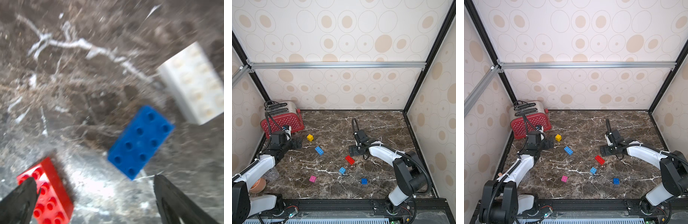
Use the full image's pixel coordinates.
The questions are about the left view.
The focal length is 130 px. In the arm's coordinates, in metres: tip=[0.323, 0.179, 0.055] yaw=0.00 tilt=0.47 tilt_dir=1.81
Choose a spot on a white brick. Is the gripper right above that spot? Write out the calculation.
White brick: pixel (195, 83)
Spot straight below the gripper: (101, 159)
Error right in the image ≈ 0.086 m
Error up in the image ≈ 0.074 m
Image right, in the arm's axes = (cos(yaw), sin(yaw)) = (cos(0.00), sin(0.00)) = (1.000, 0.000)
Image up, in the arm's axes = (-sin(yaw), cos(yaw)) = (0.000, 1.000)
Move = error right × image right + error up × image up = 0.086 × (1.000, 0.000) + 0.074 × (0.000, 1.000) = (0.086, 0.074) m
New position = tip + move = (0.323, 0.179) + (0.086, 0.074) = (0.409, 0.253) m
Distance to move = √(0.086² + 0.074²) = 0.113 m
Lined up (within 0.02 m)? 0.113 ≥ 0.02, so no
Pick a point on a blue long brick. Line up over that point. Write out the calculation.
Blue long brick: pixel (140, 142)
Spot straight below the gripper: (101, 159)
Error right in the image ≈ 0.038 m
Error up in the image ≈ 0.023 m
Image right, in the arm's axes = (cos(yaw), sin(yaw)) = (cos(0.00), sin(0.00)) = (1.000, 0.000)
Image up, in the arm's axes = (-sin(yaw), cos(yaw)) = (0.000, 1.000)
Move = error right × image right + error up × image up = 0.038 × (1.000, 0.000) + 0.023 × (0.000, 1.000) = (0.038, 0.023) m
New position = tip + move = (0.323, 0.179) + (0.038, 0.023) = (0.361, 0.202) m
Distance to move = √(0.038² + 0.023²) = 0.044 m
Lined up to begin with (within 0.02 m)? 0.044 ≥ 0.02, so no
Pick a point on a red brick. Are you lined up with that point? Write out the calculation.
Red brick: pixel (50, 194)
Spot straight below the gripper: (101, 159)
Error right in the image ≈ -0.050 m
Error up in the image ≈ -0.029 m
Image right, in the arm's axes = (cos(yaw), sin(yaw)) = (cos(0.00), sin(0.00)) = (1.000, 0.000)
Image up, in the arm's axes = (-sin(yaw), cos(yaw)) = (0.000, 1.000)
Move = error right × image right + error up × image up = -0.050 × (1.000, 0.000) + (-0.029) × (0.000, 1.000) = (-0.050, -0.029) m
New position = tip + move = (0.323, 0.179) + (-0.050, -0.029) = (0.273, 0.150) m
Distance to move = √((-0.050)² + (-0.029)²) = 0.058 m
Lined up (within 0.02 m)? 0.058 ≥ 0.02, so no
